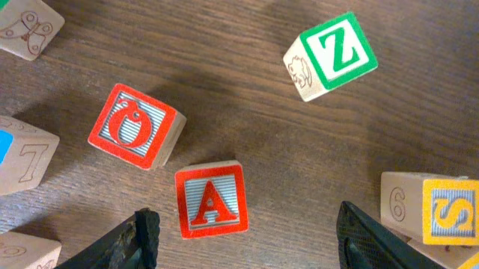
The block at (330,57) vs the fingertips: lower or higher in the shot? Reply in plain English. In the shot, the block at (330,57) appears higher than the fingertips.
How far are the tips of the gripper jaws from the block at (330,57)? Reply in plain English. Around 87 mm to the block at (330,57).
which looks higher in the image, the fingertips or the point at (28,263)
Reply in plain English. In the image, the fingertips appear higher than the point at (28,263).
